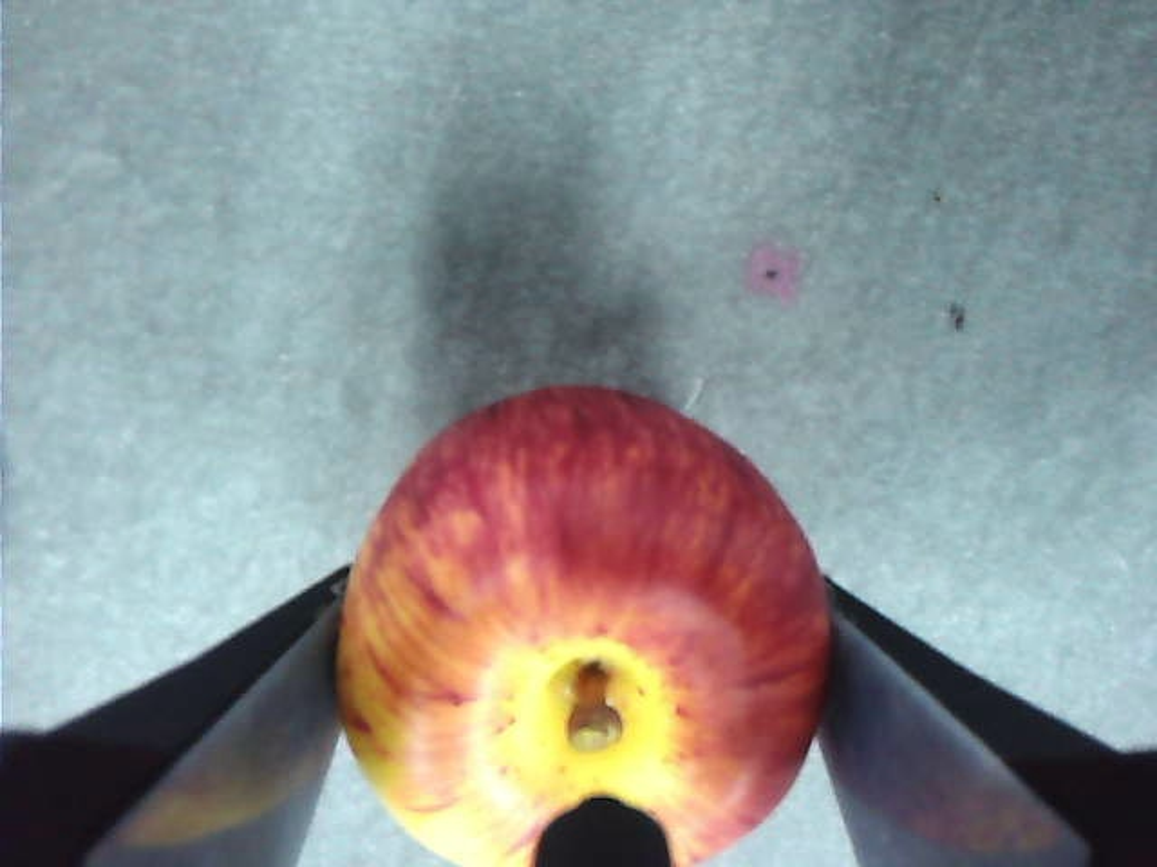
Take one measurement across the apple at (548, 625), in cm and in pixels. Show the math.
Actual size ~ 6.4 cm
Opposite edges: (340, 628), (828, 623)
Size in pixels = sqrt((828 - 340)**2 + (628 - 623)**2) = 488 px
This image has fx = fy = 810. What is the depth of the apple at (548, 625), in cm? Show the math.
Distance = focal length * actual size / size in pixels = 810 * 6.4 / 488 = 10.6 cm
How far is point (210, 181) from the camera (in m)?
0.152
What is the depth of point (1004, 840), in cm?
7.9
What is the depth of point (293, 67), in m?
0.149
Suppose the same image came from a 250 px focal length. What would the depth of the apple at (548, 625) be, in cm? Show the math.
Distance = focal length * actual size / size in pixels = 250 * 6.4 / 488 = 3.3 cm
